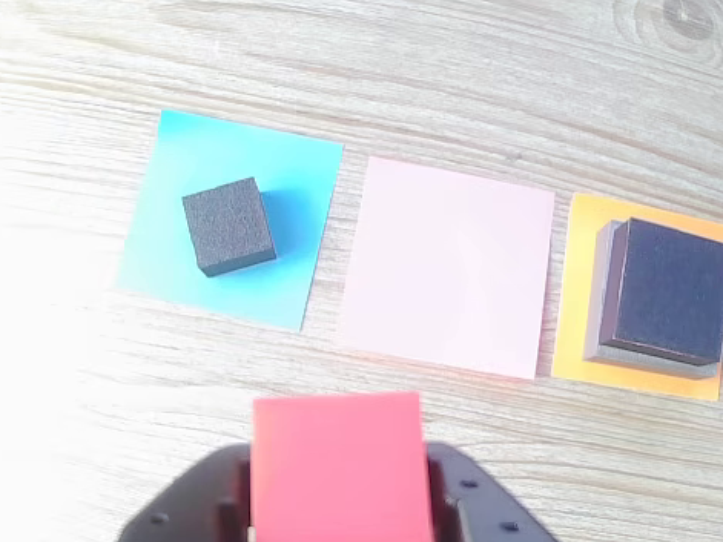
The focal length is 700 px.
From this vantage point, how far off is the medium black block at (668, 289)? In mm, please. -> 312
Which of these two is further from the camera: the pink paper square at (445, 266), the point at (673, 327)? -> pink paper square at (445, 266)
how far away is the small dark grey block at (229, 224) from the camera in this shot
In mm, please. -> 344
the depth at the orange paper square at (568, 289)? In mm, please. -> 363
Tell me the distance from the viewpoint to the point at (654, 381). In mm, please. -> 354
Not the pixel distance, the real one: how far is the small dark grey block at (229, 224) from the orange paper square at (568, 289)? In mm, please. -> 181
